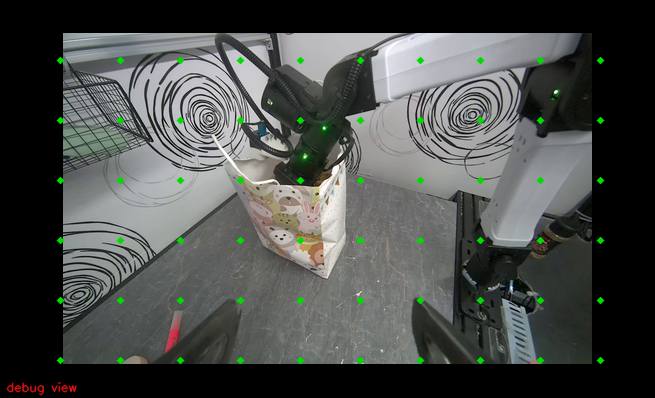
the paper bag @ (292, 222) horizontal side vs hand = left
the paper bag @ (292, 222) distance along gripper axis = 22.7 cm
